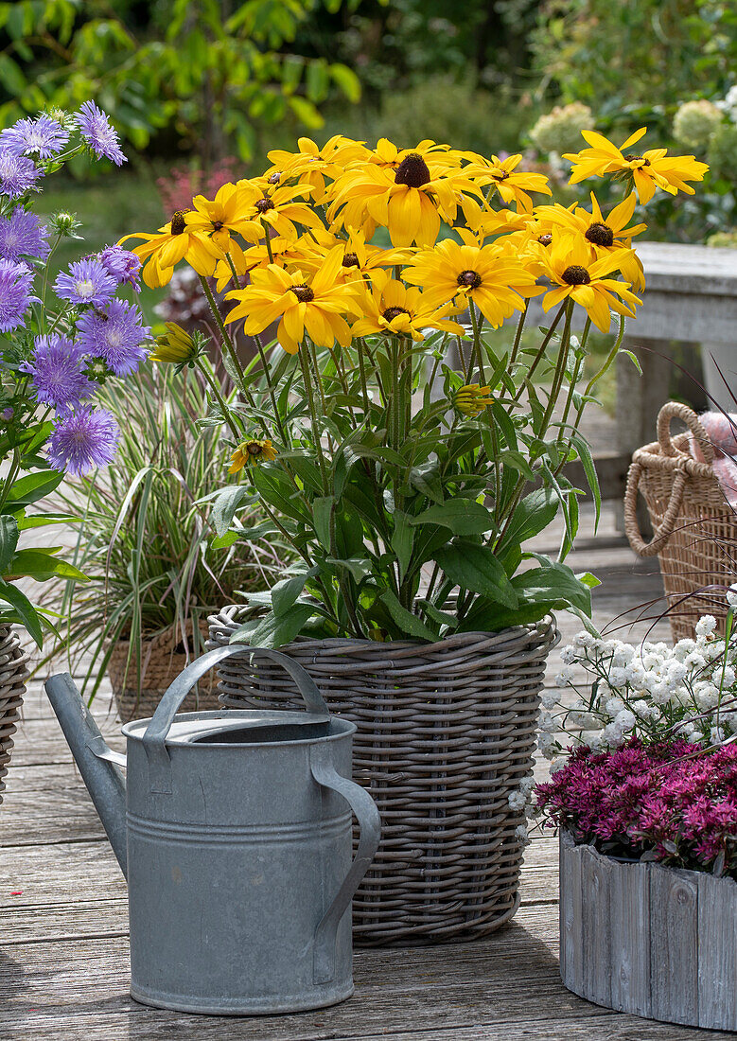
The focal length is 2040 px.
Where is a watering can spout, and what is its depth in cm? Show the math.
Position in the image: (93, 760)
Opposite edges: (60, 673), (126, 876)
Span in pixels = sqrt((126 - 60)^2 + (876 - 673)^2) = 213 px
Physical span ≈ 19.0 cm
Depth = focal length * physical span / span in pixels = 2040 * 19.0 / 213 = 182.0 cm
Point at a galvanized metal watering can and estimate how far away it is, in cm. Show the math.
Position in the image: (230, 844)
Opposite edges: (177, 679), (287, 1010)
Span in pixels = sqrt((287 - 177)^2 + (1010 - 679)^2) = 349 px
Physical span ≈ 28.6 cm
Depth = focal length * physical span / span in pixels = 2040 * 28.6 / 349 = 167.2 cm
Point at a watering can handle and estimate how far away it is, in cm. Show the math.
Position in the image: (359, 862)
Opposite edges: (323, 741), (331, 979)
Span in pixels = sqrt((331 - 323)^2 + (979 - 741)^2) = 238 px
Physical span ≈ 19.3 cm
Depth = focal length * physical span / span in pixels = 2040 * 19.3 / 238 = 165.4 cm
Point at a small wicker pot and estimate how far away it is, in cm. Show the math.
Position in the image: (424, 767)
Opposite edges: (380, 644), (489, 932)
Span in pixels = sqrt((489 - 380)^2 + (932 - 644)^2) = 308 px
Physical span ≈ 27.2 cm
Depth = focal length * physical span / span in pixels = 2040 * 27.2 / 308 = 180.2 cm
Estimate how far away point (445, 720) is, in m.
1.783
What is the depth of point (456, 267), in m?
1.684
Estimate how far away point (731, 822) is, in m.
1.615
